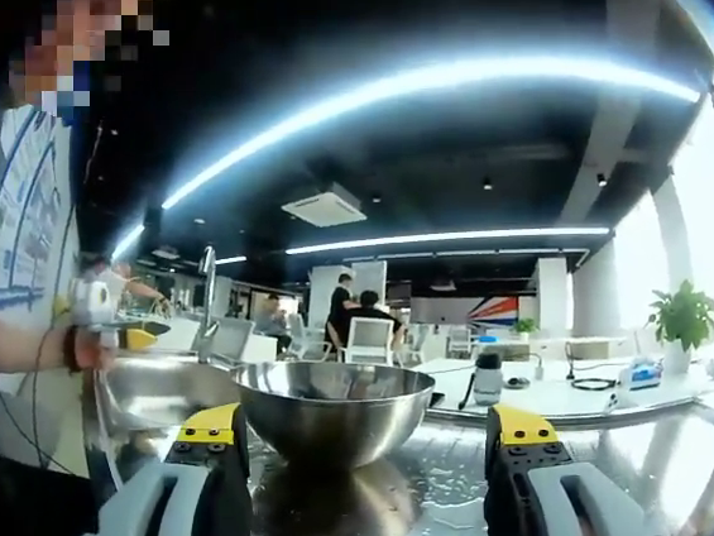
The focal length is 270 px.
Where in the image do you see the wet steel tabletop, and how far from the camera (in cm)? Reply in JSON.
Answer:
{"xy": [459, 475], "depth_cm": 17.8}

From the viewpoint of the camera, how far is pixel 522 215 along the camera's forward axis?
3.343m

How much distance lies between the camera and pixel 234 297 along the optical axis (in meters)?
5.401

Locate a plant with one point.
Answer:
(683,317)

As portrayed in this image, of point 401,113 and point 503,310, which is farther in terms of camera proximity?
point 503,310

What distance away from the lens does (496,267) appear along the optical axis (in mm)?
4942

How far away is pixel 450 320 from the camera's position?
4976mm

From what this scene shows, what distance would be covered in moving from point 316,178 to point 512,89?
2.385 meters

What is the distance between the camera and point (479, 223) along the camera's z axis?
375.9 centimetres

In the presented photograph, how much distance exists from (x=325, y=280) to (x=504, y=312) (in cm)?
366.0

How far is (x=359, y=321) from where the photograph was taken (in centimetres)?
269.8

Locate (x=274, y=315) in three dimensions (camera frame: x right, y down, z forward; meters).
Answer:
(-1.370, 0.776, 4.262)

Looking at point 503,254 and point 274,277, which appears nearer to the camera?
point 503,254

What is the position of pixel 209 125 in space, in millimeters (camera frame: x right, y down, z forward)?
(-1534, -1474, 2167)

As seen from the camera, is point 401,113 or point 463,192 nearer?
point 401,113

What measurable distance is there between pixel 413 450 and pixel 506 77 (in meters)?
2.337

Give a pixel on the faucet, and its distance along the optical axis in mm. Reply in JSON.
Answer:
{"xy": [207, 286], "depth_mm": 689}

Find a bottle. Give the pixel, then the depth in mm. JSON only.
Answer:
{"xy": [488, 381], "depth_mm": 536}

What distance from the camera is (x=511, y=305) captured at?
471.3cm

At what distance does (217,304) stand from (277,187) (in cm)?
342.3

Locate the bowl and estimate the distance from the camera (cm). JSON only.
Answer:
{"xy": [332, 412], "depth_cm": 15.5}

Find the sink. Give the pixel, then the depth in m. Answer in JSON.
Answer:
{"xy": [156, 393], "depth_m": 0.496}

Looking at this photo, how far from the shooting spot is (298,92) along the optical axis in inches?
74.58
